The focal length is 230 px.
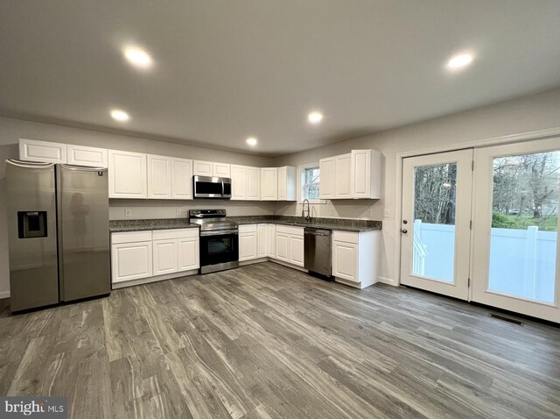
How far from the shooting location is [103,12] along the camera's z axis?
1.50 metres

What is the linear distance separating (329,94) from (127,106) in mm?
2513

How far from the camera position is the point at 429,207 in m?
3.46

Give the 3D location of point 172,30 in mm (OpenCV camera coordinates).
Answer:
(-765, -1277, 1651)

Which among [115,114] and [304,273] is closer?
[115,114]

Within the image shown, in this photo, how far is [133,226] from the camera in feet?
13.5

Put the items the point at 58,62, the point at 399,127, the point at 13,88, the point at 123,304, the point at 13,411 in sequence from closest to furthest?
the point at 13,411 → the point at 58,62 → the point at 13,88 → the point at 123,304 → the point at 399,127

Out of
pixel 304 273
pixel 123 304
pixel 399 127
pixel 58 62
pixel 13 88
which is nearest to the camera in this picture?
pixel 58 62

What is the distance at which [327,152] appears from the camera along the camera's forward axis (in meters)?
4.82

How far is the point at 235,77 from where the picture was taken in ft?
7.45

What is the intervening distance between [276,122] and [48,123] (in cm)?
342

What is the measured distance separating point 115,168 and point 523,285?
5842 millimetres

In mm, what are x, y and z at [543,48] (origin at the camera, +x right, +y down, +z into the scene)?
(2091, -1273, 1834)

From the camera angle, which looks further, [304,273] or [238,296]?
[304,273]

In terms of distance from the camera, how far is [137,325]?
2.54 meters

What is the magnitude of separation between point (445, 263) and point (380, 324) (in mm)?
1550

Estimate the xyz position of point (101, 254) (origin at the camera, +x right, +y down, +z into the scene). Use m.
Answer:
(-2.57, 0.65, 3.34)

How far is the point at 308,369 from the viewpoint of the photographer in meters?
1.87

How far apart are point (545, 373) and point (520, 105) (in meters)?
2.73

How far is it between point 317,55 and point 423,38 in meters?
0.79

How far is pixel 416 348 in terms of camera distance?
2146 millimetres

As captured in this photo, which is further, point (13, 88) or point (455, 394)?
point (13, 88)

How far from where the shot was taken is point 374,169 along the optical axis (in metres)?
3.85
